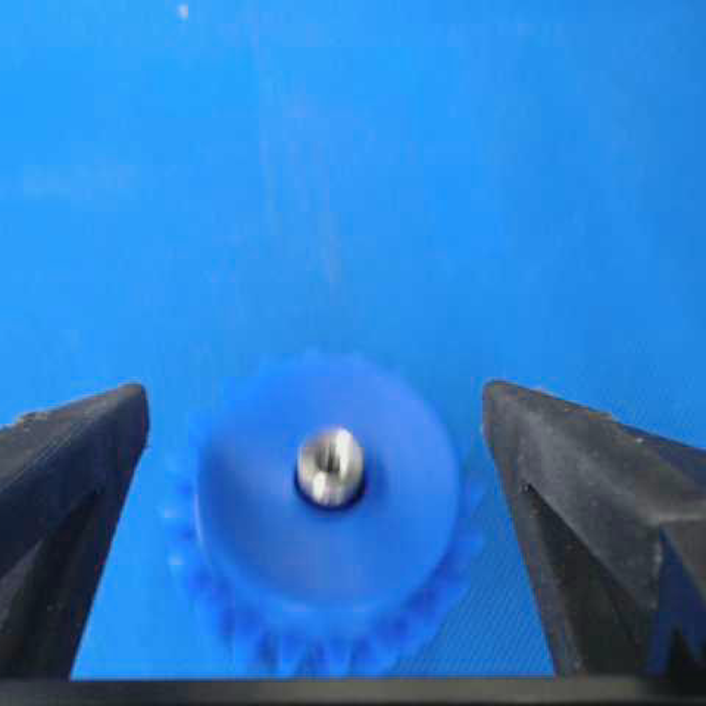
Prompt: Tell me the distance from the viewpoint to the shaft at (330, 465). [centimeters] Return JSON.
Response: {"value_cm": 17.3}

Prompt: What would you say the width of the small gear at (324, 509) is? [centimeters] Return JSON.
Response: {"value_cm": 5.8}

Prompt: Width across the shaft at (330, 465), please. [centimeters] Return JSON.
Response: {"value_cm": 1.2}

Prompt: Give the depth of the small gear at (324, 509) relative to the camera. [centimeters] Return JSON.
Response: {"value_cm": 17.4}

